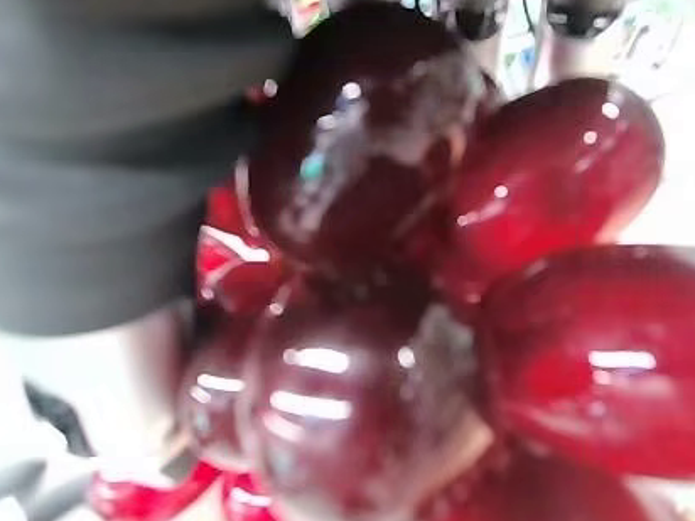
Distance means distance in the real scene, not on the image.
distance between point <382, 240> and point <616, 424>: 3.8 cm
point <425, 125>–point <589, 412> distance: 4.1 cm
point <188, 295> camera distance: 7.0 cm
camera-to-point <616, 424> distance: 5.9 cm
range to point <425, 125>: 7.1 cm
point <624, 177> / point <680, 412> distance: 4.0 cm
